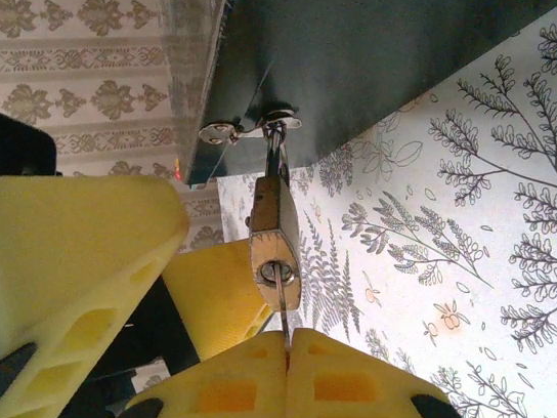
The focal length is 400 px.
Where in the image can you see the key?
(283, 312)

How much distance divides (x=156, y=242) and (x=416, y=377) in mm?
54

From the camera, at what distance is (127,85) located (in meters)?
0.70

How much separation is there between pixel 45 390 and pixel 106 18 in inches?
29.28

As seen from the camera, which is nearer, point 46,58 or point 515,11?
point 515,11

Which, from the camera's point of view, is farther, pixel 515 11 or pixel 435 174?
pixel 435 174

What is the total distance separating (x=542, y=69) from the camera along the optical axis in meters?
0.10

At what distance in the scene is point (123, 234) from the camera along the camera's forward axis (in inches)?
3.01

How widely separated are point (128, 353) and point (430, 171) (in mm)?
142

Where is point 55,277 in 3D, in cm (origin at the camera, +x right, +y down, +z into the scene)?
(-3.7, 1.1, 6.7)

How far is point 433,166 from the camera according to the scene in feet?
0.50

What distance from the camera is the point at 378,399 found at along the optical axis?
65mm

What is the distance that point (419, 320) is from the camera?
7.00 inches

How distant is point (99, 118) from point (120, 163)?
0.09 metres

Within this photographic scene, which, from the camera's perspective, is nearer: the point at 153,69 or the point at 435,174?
the point at 435,174

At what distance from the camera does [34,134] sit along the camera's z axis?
166 millimetres

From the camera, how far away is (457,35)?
0.352ft

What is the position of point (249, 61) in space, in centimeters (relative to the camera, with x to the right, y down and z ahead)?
(-0.8, -3.8, 10.4)
